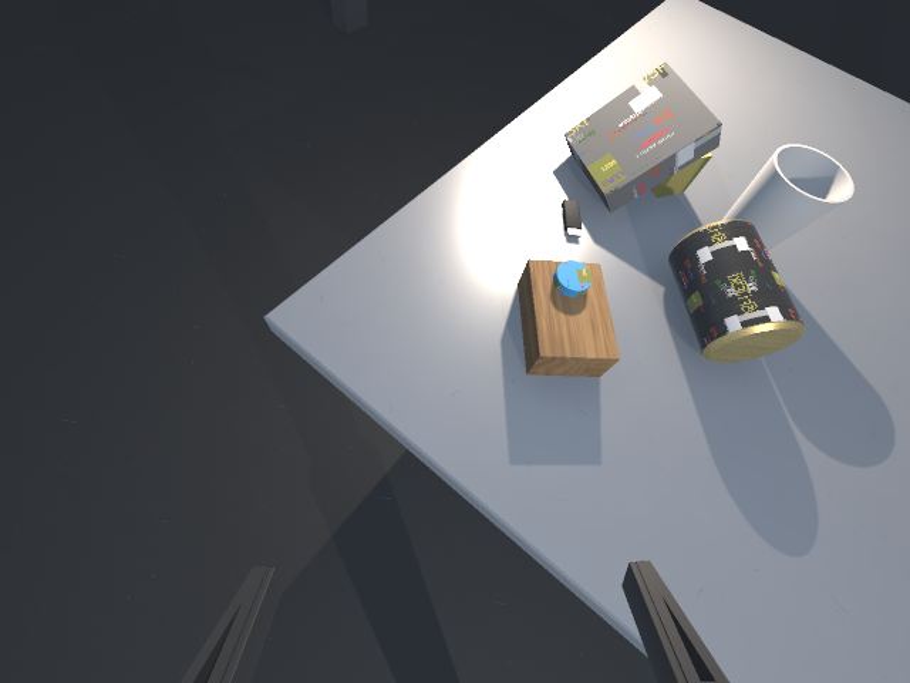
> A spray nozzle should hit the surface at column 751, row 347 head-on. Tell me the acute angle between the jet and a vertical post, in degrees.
90 degrees.
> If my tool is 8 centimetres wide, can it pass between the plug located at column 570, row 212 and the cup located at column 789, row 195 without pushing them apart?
Yes.
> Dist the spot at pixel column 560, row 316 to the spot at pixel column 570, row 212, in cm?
16 centimetres.
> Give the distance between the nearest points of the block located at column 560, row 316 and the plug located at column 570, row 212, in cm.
6 centimetres.
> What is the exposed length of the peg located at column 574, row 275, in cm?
1 centimetre.
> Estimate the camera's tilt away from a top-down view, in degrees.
27 degrees.
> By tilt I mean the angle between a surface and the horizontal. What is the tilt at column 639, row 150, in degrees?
37 degrees.
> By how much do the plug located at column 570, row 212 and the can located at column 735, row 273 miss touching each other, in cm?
8 centimetres.
